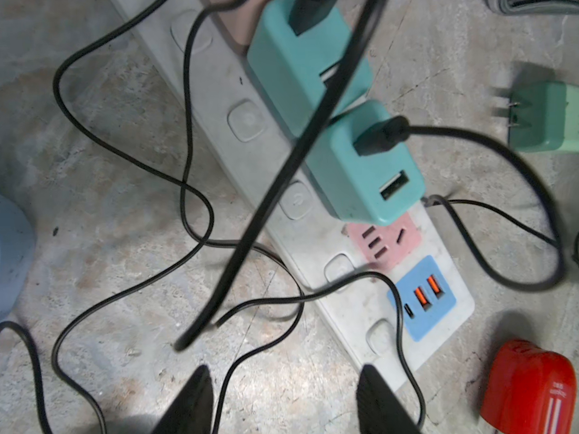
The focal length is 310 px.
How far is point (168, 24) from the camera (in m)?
0.134
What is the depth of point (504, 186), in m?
0.221
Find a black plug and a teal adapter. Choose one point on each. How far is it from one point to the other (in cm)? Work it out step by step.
Black plug: pixel (390, 132), depth ≈ 9.4 cm
Teal adapter: pixel (292, 61), depth ≈ 10.2 cm
Offset in the image plane ≈ 3.8 cm
Depth offset = 10.2 − 9.4 = 0.8 cm
Straight-line distance = √(offset in the image plane² + depth offset²) = √(3.8² + 0.8²) = 3.9 cm
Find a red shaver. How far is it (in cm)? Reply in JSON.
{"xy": [531, 385], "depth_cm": 19.8}
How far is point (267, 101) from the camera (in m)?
0.145
